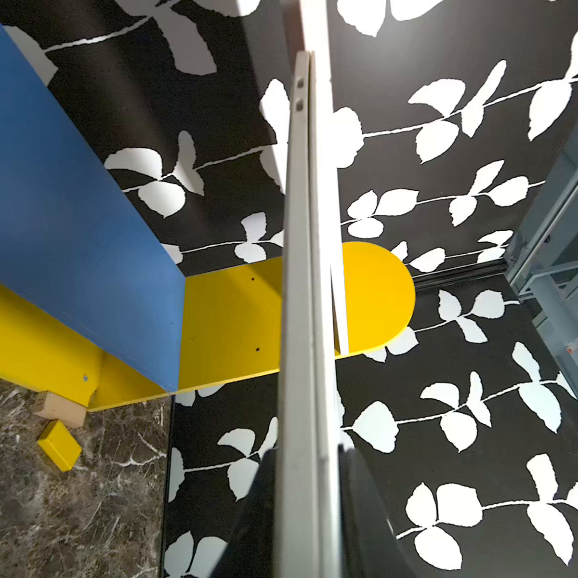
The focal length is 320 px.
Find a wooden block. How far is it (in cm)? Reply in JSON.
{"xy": [52, 406], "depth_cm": 41.9}
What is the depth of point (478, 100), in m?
0.545
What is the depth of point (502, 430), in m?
0.737
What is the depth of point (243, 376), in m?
0.492
